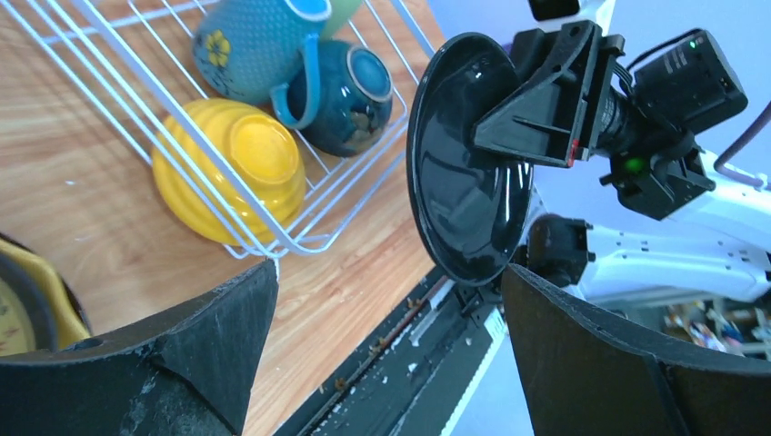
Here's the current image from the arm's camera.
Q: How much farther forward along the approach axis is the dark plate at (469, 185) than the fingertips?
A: About 3.8 in
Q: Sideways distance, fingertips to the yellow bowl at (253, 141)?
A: 4.0 in to the left
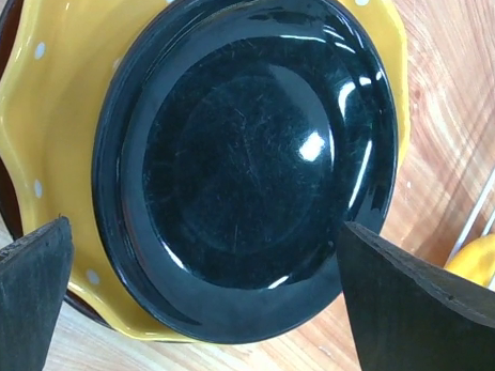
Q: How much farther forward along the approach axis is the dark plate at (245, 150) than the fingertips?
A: About 2.0 in
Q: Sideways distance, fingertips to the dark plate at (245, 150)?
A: 0.7 in to the right
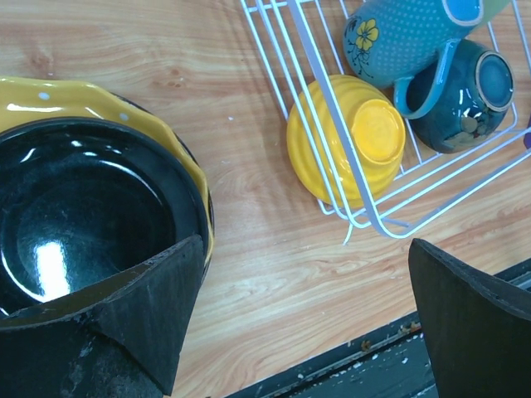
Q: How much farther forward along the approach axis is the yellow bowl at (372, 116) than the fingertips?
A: About 6.4 in
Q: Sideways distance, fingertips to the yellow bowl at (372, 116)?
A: 2.1 in to the right
